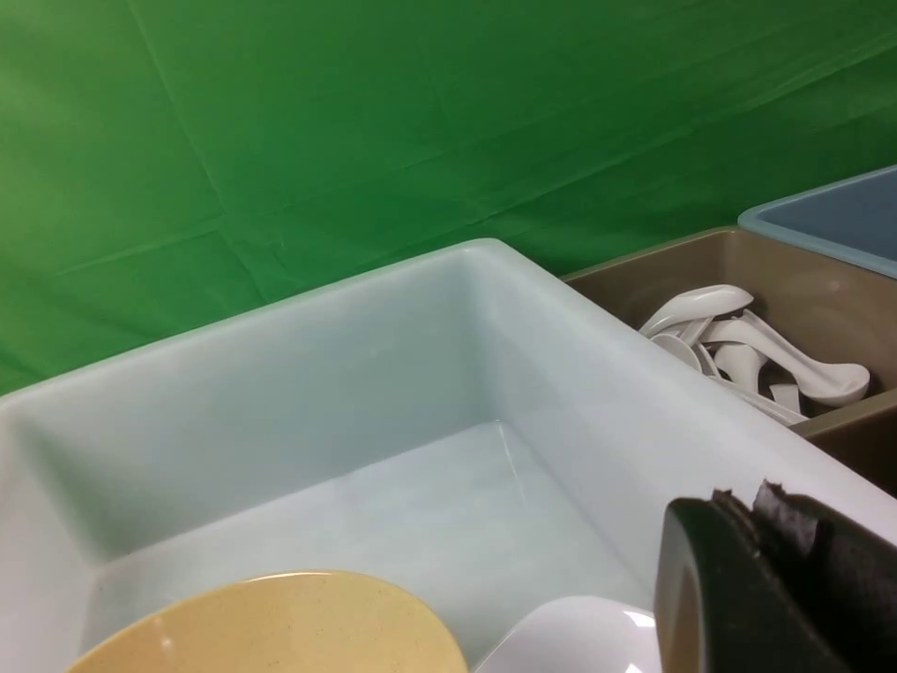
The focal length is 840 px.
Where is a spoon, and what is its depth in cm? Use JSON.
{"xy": [706, 302], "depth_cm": 67.0}
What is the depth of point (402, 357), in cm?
63.5
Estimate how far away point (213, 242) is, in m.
0.61
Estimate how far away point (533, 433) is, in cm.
59.3
